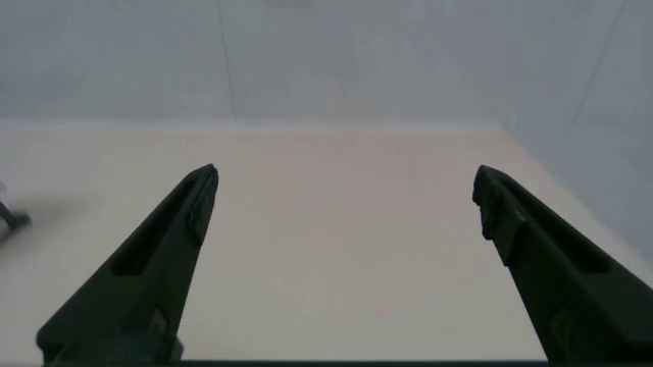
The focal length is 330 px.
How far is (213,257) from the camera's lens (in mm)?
391

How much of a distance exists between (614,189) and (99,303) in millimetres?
1059

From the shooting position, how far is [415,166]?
0.54 m

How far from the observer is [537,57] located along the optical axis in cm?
65.8

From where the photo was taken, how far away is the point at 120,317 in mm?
64

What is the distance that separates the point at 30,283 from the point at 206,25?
0.52 m

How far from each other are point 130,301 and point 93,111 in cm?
87.4

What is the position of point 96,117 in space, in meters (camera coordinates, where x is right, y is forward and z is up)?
(-0.509, 0.734, 0.149)

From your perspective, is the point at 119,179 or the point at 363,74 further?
the point at 363,74

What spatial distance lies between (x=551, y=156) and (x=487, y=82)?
0.26 m

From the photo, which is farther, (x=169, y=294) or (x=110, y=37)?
(x=110, y=37)

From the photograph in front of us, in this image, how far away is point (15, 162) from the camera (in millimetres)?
582

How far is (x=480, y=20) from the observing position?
623 millimetres

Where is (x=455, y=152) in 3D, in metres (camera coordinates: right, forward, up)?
(0.229, 0.579, 0.056)

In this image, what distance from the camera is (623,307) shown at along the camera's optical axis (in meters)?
0.07

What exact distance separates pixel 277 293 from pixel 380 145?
13.60 inches

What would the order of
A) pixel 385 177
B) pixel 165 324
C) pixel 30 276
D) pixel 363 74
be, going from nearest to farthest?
pixel 165 324, pixel 30 276, pixel 385 177, pixel 363 74

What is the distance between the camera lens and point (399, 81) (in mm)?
703

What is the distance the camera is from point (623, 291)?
0.230 feet

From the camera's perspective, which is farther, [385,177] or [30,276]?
[385,177]

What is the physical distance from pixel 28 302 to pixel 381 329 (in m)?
0.37

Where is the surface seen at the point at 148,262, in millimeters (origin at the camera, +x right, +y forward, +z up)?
(-45, 84, -20)

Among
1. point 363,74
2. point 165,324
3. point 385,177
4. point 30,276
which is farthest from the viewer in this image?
point 363,74
